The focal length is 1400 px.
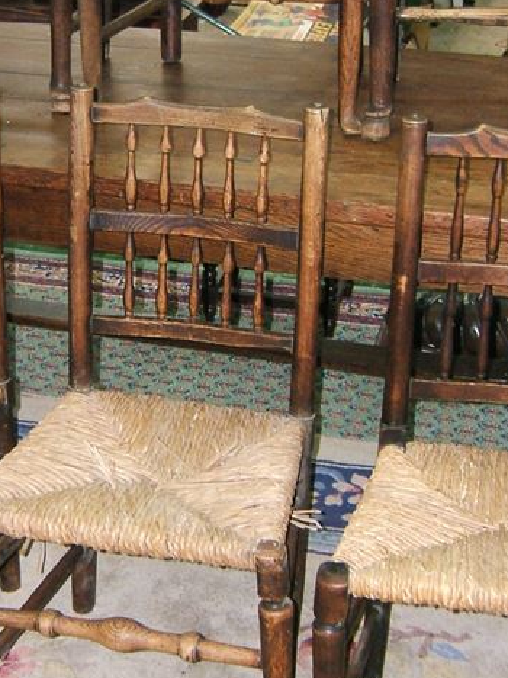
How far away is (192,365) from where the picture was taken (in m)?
3.17

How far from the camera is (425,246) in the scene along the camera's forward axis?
7.66ft

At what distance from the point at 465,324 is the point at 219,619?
0.95 metres

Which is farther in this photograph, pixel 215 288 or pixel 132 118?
pixel 215 288

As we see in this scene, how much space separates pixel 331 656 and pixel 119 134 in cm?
118

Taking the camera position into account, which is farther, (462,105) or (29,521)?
(462,105)

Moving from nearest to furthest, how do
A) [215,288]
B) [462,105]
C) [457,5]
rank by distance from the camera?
1. [462,105]
2. [215,288]
3. [457,5]

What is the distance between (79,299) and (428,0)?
2884mm

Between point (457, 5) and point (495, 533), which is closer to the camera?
point (495, 533)

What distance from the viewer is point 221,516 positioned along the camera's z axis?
1.87m

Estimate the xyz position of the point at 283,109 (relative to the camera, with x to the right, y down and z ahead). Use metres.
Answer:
(0.06, -0.44, 2.69)

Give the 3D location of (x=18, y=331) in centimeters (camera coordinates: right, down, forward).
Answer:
(-56, -2, 336)

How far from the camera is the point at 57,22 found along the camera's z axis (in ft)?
8.43

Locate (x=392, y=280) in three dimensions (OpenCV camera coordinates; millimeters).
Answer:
(201, -85, 2044)

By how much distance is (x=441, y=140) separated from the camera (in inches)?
75.5

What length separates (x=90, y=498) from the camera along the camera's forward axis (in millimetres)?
1895

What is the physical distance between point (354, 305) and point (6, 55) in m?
1.07

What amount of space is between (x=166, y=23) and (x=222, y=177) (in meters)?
0.58

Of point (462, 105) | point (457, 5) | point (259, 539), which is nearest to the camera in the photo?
point (259, 539)

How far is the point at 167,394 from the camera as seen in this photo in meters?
3.04

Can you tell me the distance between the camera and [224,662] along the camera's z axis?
1.89m

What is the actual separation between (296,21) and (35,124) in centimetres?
160

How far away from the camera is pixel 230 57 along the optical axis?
301 centimetres
